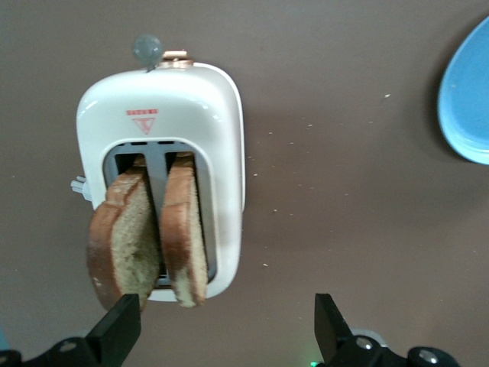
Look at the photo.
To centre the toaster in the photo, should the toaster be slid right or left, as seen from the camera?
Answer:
right
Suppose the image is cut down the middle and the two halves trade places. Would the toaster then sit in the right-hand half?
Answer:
yes
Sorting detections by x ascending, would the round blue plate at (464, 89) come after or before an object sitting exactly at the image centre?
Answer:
after
